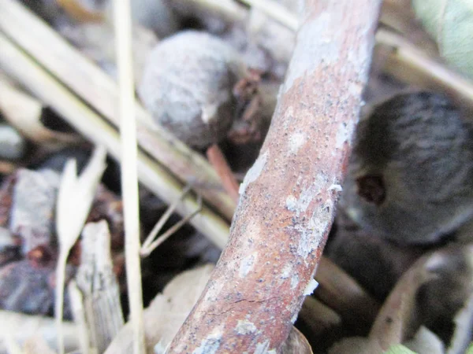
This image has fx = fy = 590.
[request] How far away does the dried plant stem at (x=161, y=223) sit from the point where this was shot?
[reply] It's 2.7 in away.
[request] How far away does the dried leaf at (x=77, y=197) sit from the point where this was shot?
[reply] It's 2.8 in away.
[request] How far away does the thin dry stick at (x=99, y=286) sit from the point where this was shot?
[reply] It's 2.5 in away.
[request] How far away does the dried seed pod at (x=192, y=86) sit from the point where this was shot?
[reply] It's 2.7 in away.
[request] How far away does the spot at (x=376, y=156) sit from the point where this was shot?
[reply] It's 2.7 in away.
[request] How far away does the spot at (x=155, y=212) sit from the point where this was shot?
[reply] It's 3.0 in away.
